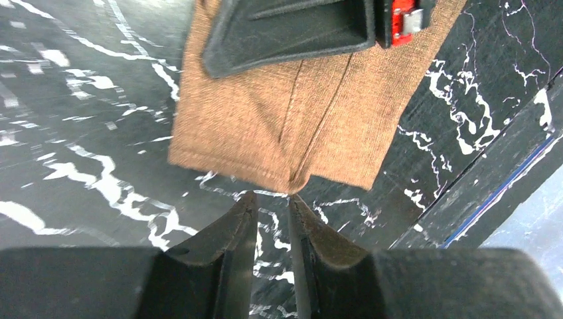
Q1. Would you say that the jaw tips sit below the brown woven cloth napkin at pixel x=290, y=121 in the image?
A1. Yes.

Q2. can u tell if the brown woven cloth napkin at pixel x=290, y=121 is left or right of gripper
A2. Right.

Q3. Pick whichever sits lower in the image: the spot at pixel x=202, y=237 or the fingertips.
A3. The spot at pixel x=202, y=237.

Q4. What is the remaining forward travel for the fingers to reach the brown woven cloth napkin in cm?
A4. Approximately 5.4 centimetres.

